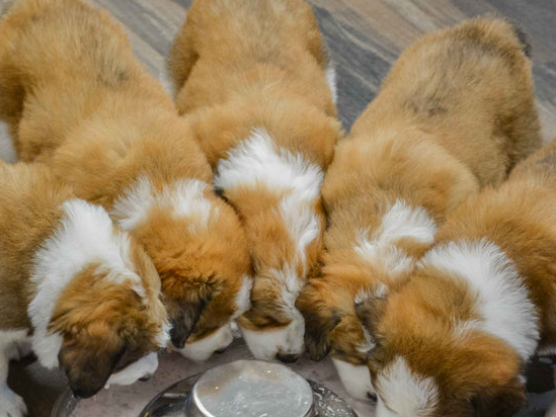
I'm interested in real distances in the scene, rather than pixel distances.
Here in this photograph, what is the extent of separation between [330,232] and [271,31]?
3.56 feet

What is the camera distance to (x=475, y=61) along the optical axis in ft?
12.5

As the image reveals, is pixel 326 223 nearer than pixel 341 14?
Yes

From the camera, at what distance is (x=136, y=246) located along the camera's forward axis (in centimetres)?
292

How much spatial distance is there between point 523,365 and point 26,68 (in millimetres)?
1909

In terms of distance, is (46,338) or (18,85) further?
(18,85)

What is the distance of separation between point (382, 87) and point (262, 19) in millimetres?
503

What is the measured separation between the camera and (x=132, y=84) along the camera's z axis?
3.60m

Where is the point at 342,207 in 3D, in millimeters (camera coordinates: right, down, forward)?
(191, -1, 3235)

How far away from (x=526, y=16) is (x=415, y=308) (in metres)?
3.17

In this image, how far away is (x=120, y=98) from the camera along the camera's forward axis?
11.5ft

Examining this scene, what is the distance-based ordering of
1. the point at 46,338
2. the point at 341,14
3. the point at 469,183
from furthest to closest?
the point at 341,14
the point at 469,183
the point at 46,338

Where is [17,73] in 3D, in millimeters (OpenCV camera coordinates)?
(-883, -459, 3696)

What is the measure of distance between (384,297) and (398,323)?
0.54 ft

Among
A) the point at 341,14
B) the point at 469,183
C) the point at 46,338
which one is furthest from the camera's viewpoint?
the point at 341,14

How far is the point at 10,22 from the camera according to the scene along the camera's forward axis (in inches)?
150

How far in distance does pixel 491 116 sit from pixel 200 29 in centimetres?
112

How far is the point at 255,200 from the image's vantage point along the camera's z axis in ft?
10.6

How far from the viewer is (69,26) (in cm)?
372

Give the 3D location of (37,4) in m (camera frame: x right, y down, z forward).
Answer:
(-0.84, -0.71, 3.81)

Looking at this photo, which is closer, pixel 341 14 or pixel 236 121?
pixel 236 121

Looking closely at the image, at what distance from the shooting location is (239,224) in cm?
316

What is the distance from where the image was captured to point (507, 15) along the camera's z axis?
5521 mm
